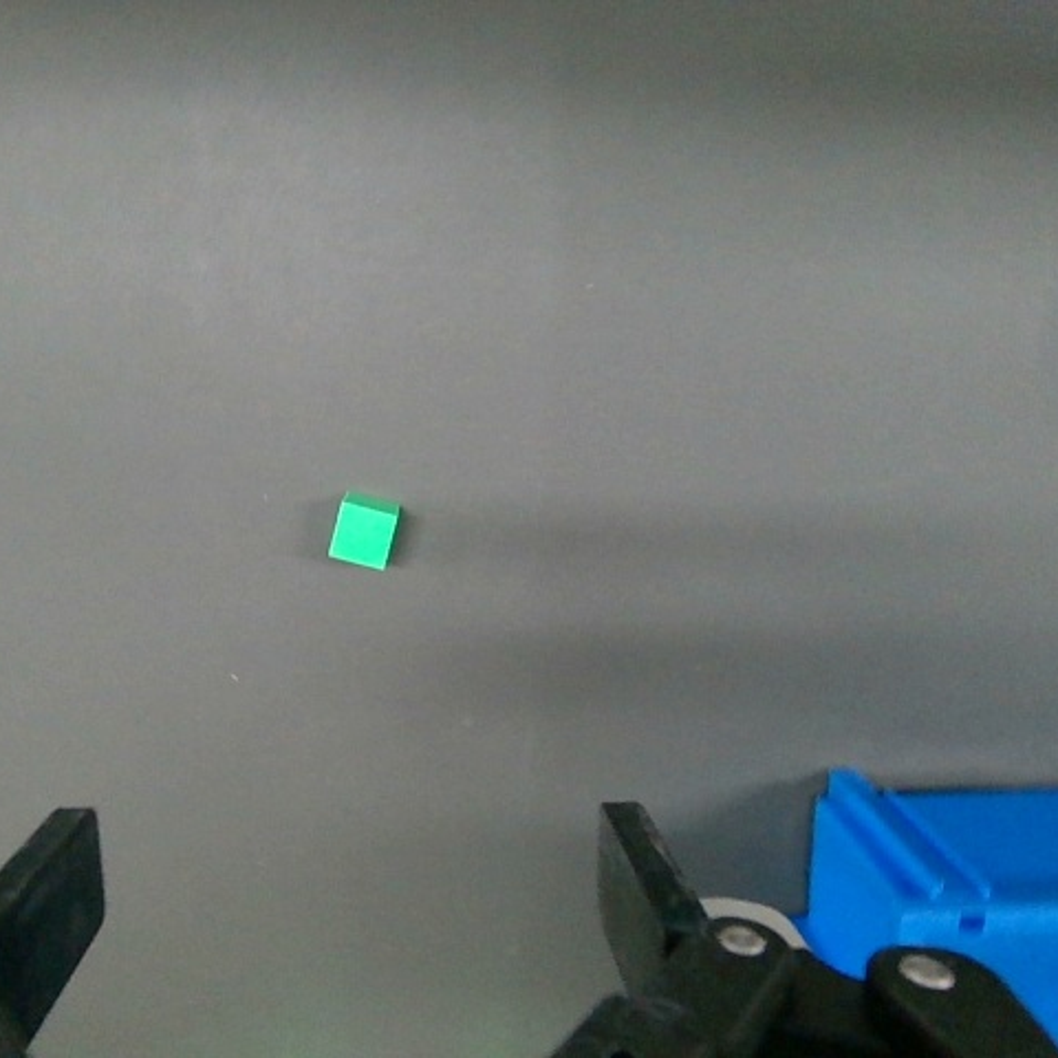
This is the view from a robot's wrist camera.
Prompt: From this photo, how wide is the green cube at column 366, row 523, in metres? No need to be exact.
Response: 0.04 m

